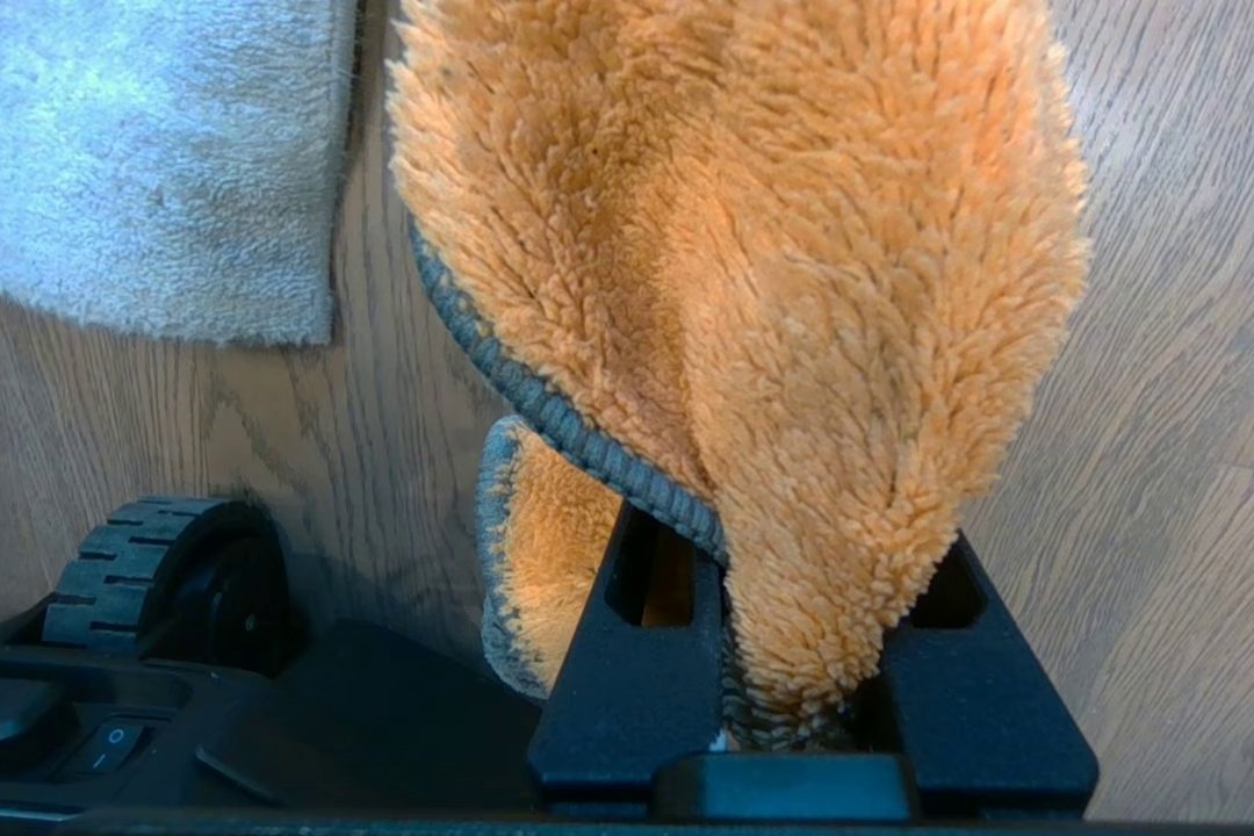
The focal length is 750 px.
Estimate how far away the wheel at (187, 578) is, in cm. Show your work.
Physical size ≈ 13.1 cm
Edge pixels: (66, 565), (286, 589)
Size in pixels = √((286 - 66)² + (589 - 565)²) = 221 px
Depth = focal length × physical size / size in pixels = 750 × 13.1 / 221 = 44.5 cm
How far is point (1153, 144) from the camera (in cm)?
39.0
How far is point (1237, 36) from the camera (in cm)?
36.9
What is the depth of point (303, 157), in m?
0.382
